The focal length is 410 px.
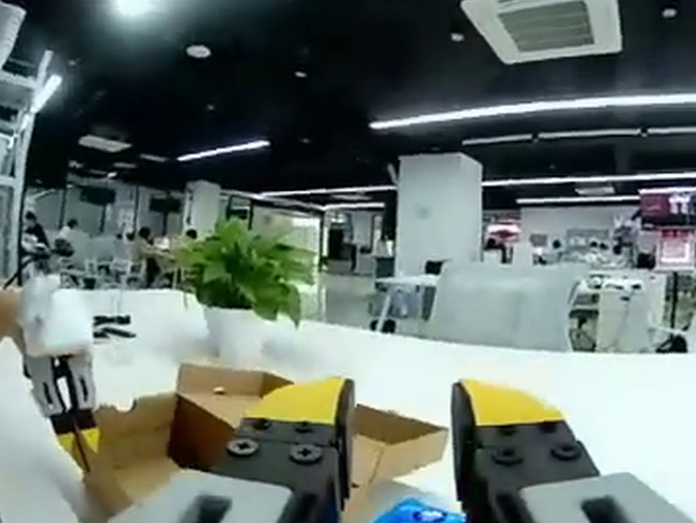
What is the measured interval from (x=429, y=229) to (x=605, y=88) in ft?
9.68

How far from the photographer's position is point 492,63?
2.94 metres

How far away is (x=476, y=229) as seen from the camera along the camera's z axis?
525.5 centimetres

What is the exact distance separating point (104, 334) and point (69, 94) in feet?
13.90

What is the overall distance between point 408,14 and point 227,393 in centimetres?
270.0

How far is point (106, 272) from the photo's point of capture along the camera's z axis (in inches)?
193.38

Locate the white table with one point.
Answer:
[667,447]

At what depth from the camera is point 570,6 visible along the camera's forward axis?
5.935ft

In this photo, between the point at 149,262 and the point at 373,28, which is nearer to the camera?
the point at 373,28

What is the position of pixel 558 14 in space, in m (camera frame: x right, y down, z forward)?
(1.272, -1.471, 1.922)

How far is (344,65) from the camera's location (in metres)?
3.25

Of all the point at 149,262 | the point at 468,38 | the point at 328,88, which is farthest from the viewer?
the point at 149,262

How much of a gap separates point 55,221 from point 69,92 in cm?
210.6

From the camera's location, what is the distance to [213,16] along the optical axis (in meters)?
2.52

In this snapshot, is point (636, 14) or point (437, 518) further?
point (636, 14)

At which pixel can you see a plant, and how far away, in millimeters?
(238, 278), 911 millimeters

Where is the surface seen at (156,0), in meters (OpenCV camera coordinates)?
(-1.437, -1.775, 2.271)

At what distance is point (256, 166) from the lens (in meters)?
5.37

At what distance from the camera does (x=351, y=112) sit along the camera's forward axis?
429.0 cm
